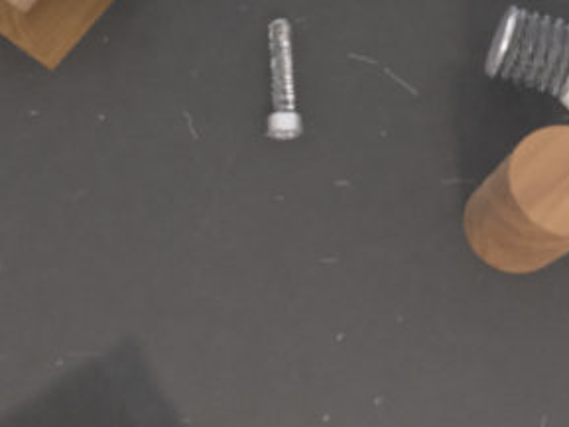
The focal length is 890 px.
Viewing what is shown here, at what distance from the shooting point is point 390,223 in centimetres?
32.3

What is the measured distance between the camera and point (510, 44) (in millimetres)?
305

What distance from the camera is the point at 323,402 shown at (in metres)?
0.306

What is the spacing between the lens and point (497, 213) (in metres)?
0.288

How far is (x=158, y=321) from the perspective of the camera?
0.309 m

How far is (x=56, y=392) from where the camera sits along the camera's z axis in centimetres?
30.1

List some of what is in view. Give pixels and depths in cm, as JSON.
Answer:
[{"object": "bolt", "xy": [282, 83], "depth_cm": 32.4}, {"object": "cylinder", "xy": [546, 199], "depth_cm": 27.1}]

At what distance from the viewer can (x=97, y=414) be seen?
0.300 meters
